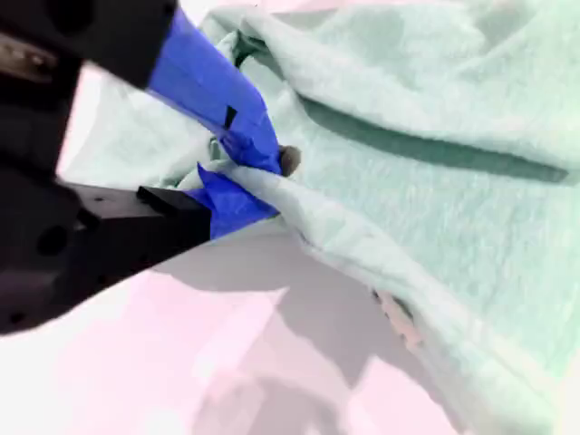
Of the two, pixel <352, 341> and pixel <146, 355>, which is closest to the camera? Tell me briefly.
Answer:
Comparing pixel <352, 341> with pixel <146, 355>, the nearer to the camera is pixel <352, 341>.
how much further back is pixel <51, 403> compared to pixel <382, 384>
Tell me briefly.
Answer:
The front-to-back separation from pixel <382, 384> back to pixel <51, 403> is 0.07 m.
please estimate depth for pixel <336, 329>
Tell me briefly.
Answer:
Pixel <336, 329> is at a depth of 0.13 m.
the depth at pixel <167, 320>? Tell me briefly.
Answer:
From the lens, pixel <167, 320> is about 0.17 m away.
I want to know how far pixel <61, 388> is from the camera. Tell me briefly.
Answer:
In this image, the depth of pixel <61, 388> is roughly 0.18 m.
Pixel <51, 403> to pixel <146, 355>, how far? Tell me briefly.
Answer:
The distance separating pixel <51, 403> and pixel <146, 355> is roughly 0.07 m.
